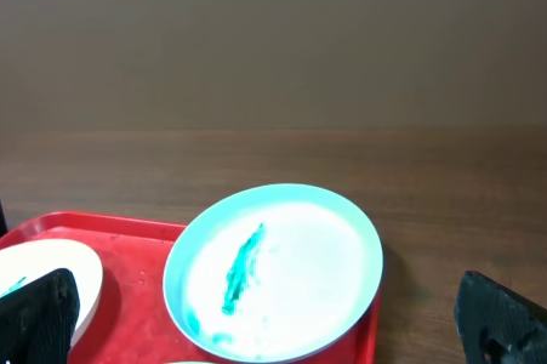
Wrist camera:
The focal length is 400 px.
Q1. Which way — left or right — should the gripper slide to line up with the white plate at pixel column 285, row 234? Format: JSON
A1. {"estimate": "right"}

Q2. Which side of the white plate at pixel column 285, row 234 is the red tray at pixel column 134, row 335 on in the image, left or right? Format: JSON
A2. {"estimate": "left"}

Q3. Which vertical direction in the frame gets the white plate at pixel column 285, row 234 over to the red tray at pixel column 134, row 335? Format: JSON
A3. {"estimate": "down"}

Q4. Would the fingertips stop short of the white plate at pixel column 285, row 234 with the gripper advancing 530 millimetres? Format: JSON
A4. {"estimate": false}

